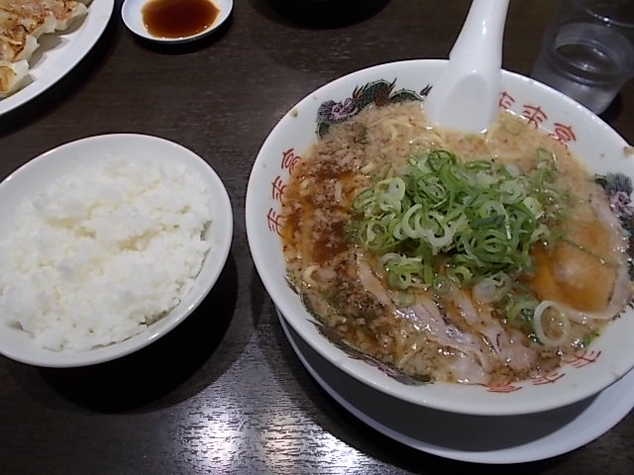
Ignore everything else; how wide is the brown broth located at (392, 308) (centimeters)? Roughly is fine.
17 centimetres
Depth reading at the brown broth located at (392, 308) (centimeters)? Roughly is fine.
43 centimetres
So how far away from us is the green vegetable garnish in this picture (centimeters)? Roughly is fine.
43 centimetres
Tell me how long the green vegetable garnish is, end to end. (Unit: centimeters) Roughly is fine.
10 centimetres
